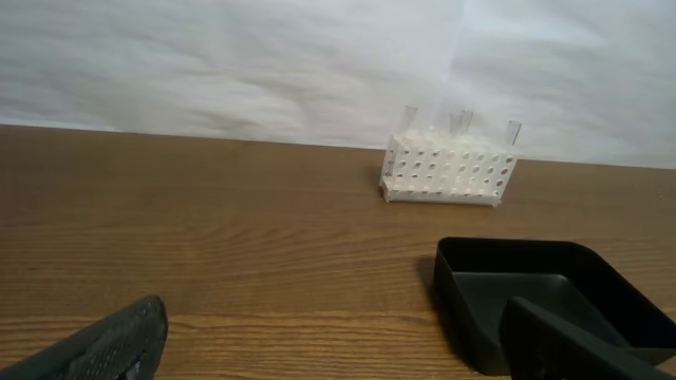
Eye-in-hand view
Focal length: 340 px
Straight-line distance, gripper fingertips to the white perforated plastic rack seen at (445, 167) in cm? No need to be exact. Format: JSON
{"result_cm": 41}
